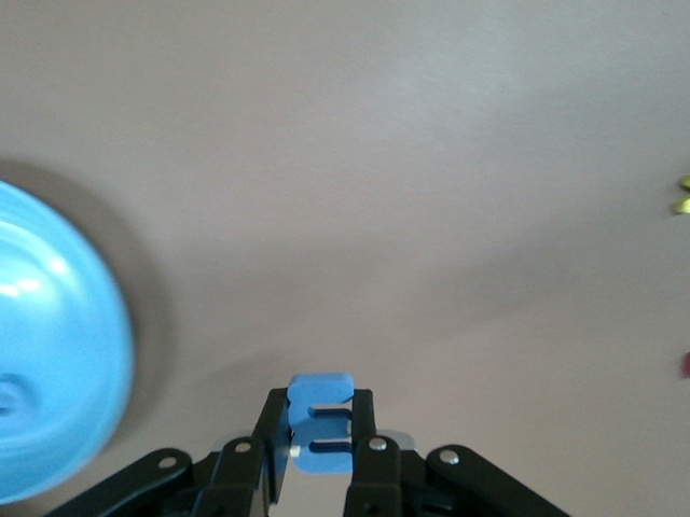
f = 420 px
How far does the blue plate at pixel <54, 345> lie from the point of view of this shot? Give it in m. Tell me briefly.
The depth is 0.250 m.

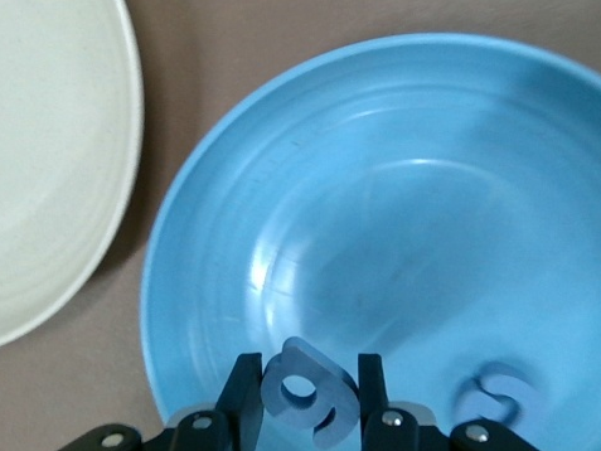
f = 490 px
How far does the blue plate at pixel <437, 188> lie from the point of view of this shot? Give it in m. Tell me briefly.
The depth is 0.173 m.

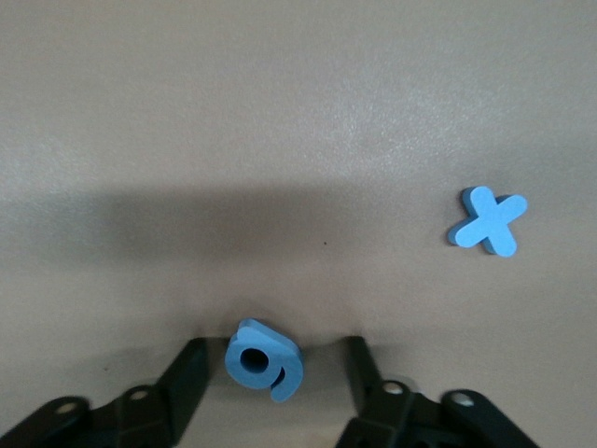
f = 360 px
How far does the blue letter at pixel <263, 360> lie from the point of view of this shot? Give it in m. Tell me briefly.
The depth is 0.149 m.

